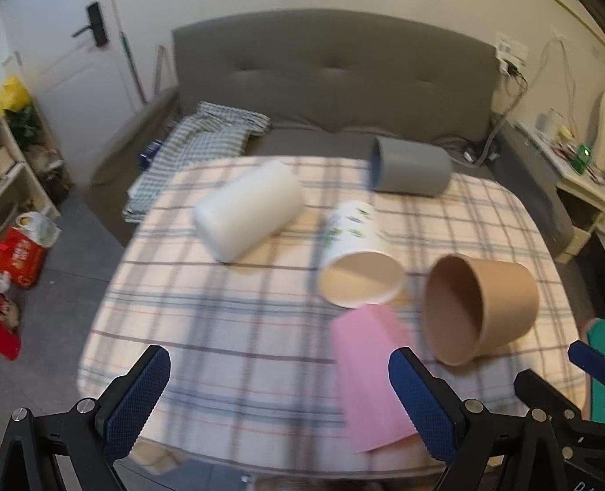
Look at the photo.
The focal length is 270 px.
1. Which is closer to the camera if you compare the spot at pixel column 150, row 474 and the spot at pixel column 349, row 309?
The spot at pixel column 349, row 309.
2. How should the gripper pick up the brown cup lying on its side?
Grip it gently around its outer wall so that it isn't crushed and doesn't roll away.
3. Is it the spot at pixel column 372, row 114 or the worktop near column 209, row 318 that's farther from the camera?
The spot at pixel column 372, row 114.
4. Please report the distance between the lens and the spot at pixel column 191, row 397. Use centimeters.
Approximately 18.1 centimeters.
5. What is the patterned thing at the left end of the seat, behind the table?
It is a folded checked cloth.
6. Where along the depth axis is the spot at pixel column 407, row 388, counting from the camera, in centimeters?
Approximately 8.7 centimeters.
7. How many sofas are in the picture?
There is one sofa.
